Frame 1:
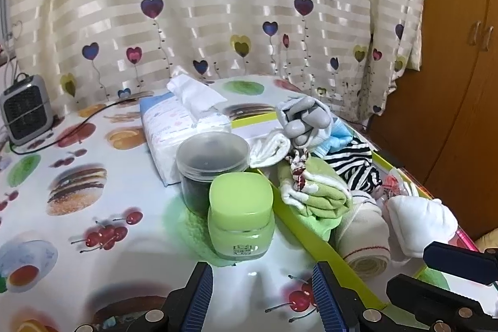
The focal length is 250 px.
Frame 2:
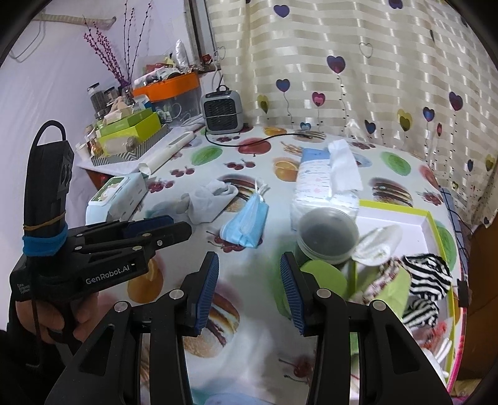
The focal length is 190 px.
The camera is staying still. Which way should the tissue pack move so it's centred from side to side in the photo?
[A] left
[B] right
A
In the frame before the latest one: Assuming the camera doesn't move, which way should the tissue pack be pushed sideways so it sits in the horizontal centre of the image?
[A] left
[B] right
B
